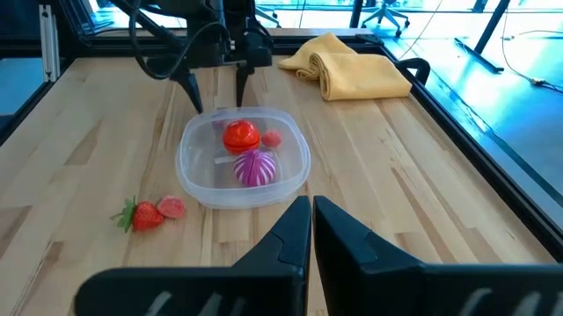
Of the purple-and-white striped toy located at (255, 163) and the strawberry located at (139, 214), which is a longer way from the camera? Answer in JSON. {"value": "purple-and-white striped toy"}
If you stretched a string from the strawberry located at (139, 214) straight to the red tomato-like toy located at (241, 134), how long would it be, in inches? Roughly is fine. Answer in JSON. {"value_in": 7}
